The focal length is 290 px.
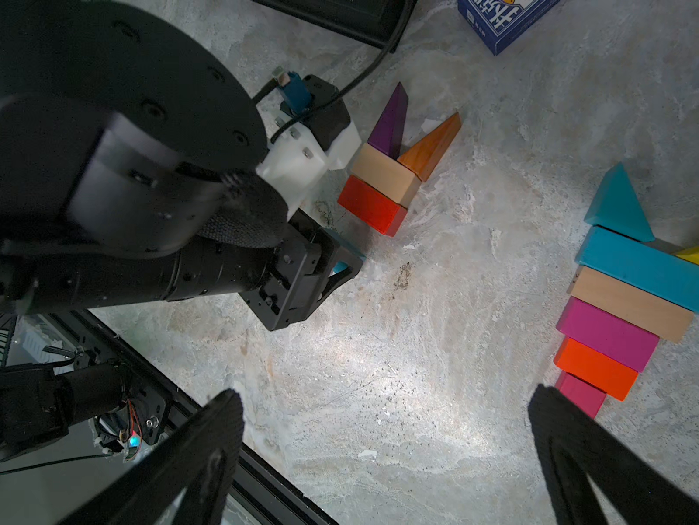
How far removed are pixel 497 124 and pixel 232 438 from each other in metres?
0.29

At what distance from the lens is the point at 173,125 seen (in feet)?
0.34

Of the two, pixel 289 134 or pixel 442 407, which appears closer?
pixel 289 134

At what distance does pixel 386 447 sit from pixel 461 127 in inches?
11.73

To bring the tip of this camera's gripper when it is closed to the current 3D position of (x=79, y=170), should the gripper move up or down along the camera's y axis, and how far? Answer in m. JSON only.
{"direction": "up", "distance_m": 0.077}

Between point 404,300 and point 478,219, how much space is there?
3.92 inches

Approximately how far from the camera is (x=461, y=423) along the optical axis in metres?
0.26

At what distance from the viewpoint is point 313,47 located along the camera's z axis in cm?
34.1

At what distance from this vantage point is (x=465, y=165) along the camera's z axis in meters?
0.27

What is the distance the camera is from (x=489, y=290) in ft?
0.83

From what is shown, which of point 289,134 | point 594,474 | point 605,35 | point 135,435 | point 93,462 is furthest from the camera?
point 93,462

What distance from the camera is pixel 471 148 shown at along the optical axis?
26.5 centimetres

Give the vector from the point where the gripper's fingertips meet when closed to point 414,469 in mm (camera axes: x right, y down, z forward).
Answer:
(52, 134, 183)

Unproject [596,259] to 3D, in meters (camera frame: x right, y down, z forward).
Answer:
(0.193, -0.002, 0.209)

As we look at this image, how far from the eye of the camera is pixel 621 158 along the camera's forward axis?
21.6 centimetres

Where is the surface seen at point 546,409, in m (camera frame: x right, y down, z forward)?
(0.059, 0.041, 0.083)

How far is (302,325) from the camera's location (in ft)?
1.09

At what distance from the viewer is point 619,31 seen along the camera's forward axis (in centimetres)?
21.8

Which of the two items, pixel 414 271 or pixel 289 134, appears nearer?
pixel 289 134

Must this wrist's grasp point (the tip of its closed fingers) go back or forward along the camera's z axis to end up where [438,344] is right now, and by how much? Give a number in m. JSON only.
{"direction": "forward", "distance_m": 0.177}

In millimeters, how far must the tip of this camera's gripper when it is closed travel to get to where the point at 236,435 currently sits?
47

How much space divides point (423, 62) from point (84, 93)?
0.934 ft

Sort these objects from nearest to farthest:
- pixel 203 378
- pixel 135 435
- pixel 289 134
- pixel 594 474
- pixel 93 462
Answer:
pixel 594 474 < pixel 289 134 < pixel 203 378 < pixel 135 435 < pixel 93 462

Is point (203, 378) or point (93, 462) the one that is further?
point (93, 462)

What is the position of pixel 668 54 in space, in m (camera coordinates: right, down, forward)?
(0.253, -0.154, 0.204)

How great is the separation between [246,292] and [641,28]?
14.60 inches

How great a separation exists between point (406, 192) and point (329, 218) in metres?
0.09
